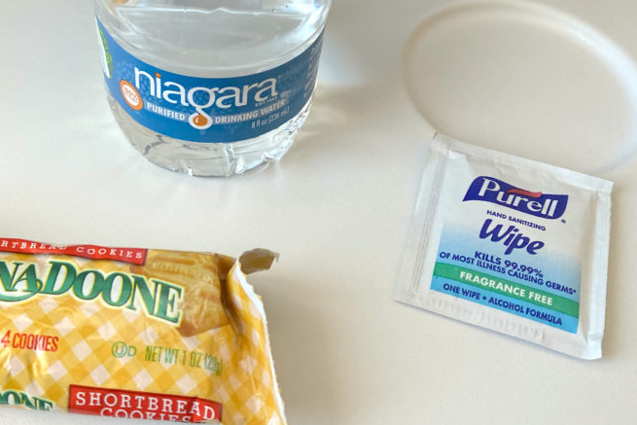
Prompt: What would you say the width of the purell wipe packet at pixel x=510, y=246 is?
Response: 5.0 centimeters

